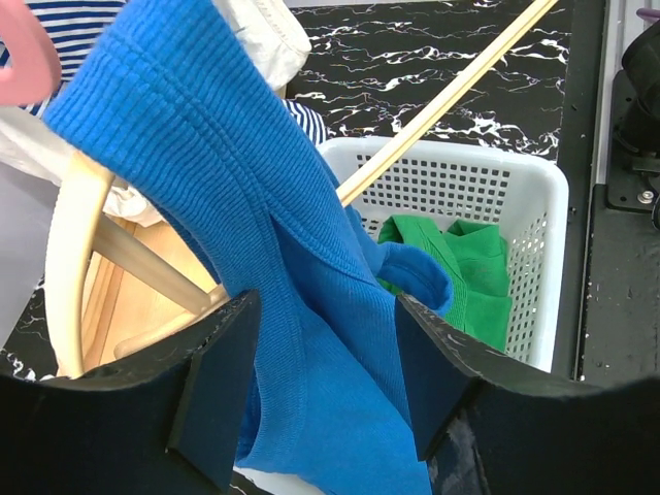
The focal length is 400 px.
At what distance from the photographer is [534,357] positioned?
31.7 cm

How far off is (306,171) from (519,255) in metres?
0.349

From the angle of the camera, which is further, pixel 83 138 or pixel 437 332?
pixel 437 332

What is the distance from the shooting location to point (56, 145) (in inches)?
18.09

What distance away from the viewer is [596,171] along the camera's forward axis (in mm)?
467

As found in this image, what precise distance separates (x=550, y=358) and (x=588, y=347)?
124 millimetres

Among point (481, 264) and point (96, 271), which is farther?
point (96, 271)

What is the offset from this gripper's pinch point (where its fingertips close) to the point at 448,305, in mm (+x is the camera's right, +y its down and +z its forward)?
(87, 21, 145)

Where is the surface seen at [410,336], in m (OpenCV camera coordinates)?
(0.025, 0.027, 0.125)

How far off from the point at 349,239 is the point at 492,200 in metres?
0.326

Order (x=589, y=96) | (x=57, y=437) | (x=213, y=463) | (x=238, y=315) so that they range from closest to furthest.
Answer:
(x=57, y=437), (x=213, y=463), (x=238, y=315), (x=589, y=96)

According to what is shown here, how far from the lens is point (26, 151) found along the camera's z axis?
0.470 meters

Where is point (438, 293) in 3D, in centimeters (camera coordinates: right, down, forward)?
(8.0, 3.2, 30.1)

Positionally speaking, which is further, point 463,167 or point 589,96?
point 589,96

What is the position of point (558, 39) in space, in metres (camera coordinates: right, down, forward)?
(0.318, -0.297, 0.557)

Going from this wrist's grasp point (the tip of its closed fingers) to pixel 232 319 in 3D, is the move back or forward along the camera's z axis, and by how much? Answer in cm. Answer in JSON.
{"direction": "back", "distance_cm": 3.7}

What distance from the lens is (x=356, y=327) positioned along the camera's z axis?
0.167 meters

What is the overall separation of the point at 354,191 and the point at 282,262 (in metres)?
0.043

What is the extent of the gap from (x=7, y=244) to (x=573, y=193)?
0.772 m

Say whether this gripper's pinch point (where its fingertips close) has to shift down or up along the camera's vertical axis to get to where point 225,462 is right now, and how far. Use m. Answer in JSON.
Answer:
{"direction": "down", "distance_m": 0.036}

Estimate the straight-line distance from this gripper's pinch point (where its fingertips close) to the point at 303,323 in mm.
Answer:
20

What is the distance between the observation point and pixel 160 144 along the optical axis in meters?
0.090

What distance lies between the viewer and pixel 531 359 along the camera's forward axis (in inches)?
12.60

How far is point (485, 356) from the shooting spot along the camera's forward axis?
0.288 ft

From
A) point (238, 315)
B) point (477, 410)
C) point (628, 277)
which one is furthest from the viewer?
point (628, 277)

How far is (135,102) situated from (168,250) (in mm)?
529

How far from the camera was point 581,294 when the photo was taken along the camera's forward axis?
0.428 metres
